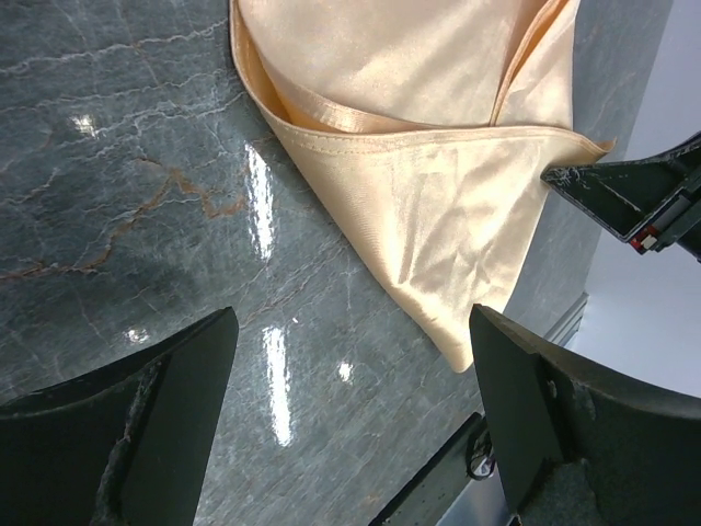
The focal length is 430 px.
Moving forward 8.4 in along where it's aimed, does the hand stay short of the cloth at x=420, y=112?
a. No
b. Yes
a. No
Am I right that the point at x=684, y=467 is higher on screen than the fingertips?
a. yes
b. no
b. no
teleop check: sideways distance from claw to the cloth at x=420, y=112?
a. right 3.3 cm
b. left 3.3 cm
a. right 3.3 cm
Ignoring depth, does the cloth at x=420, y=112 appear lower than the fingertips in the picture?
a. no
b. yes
a. no
